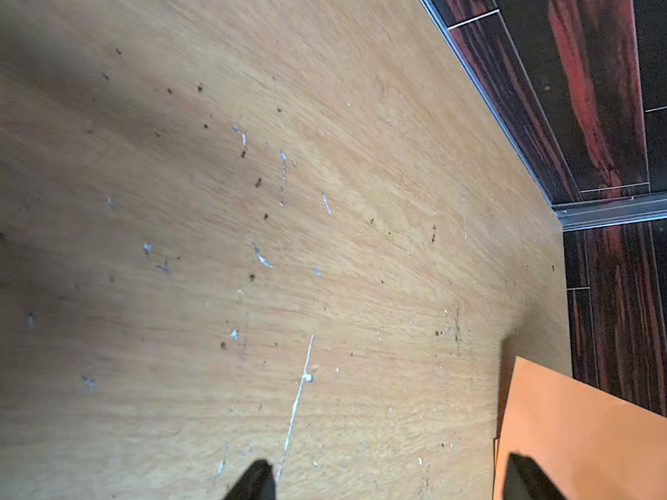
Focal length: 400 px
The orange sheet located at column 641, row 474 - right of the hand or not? yes
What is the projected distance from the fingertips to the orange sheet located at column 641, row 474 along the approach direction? 0.138 m
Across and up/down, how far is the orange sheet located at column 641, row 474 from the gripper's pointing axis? right by 0.196 m and down by 0.193 m
